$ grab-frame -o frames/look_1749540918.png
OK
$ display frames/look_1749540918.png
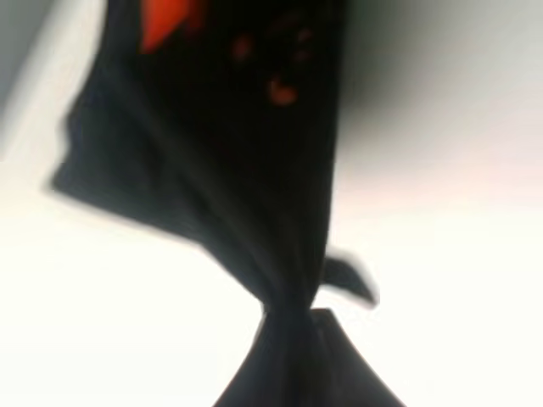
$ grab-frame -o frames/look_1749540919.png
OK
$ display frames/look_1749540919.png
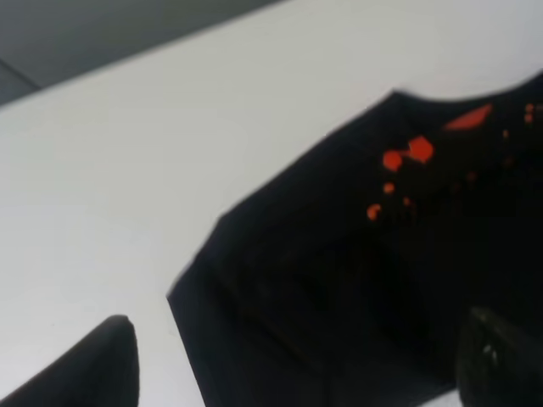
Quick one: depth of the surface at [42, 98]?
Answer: 34.1 centimetres
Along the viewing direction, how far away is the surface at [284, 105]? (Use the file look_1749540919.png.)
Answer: 32.4 centimetres
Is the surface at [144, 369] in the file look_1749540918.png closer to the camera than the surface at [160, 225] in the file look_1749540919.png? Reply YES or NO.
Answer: NO
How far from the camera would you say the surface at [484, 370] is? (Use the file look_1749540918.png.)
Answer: 31.5 centimetres
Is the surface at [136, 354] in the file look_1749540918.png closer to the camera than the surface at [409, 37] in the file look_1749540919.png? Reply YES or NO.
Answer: NO
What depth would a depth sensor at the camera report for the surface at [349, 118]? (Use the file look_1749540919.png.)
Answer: 31.9 centimetres
